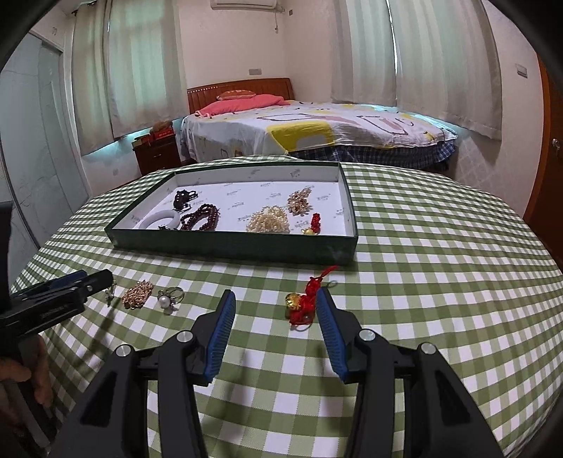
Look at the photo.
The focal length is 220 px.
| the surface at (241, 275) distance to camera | 0.203 m |
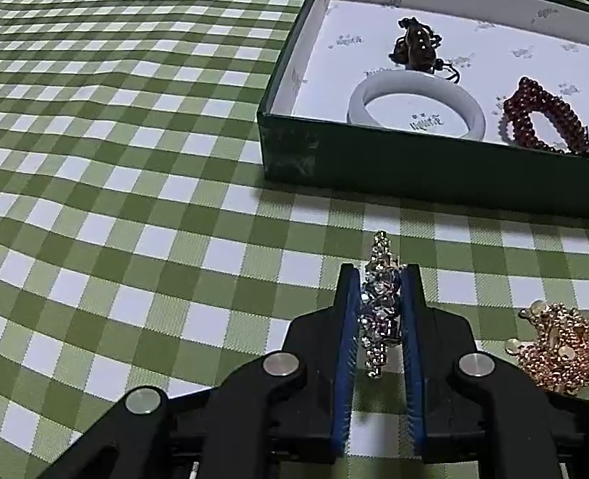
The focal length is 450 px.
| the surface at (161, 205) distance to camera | 0.180 m |
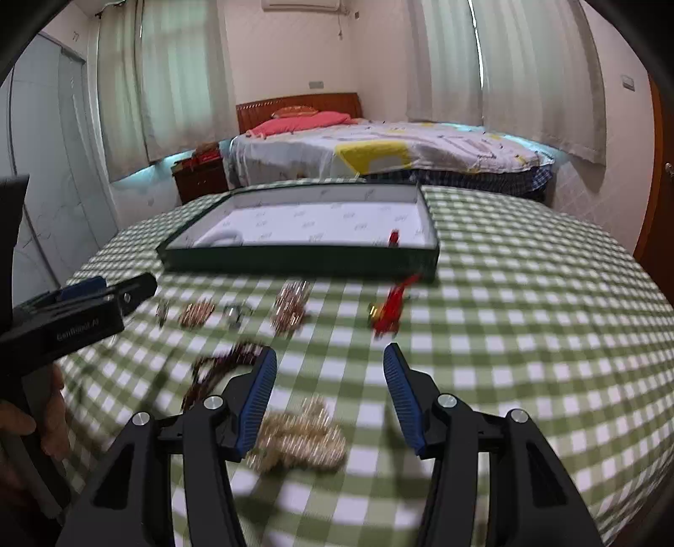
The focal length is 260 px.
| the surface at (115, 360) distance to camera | 0.176 m |
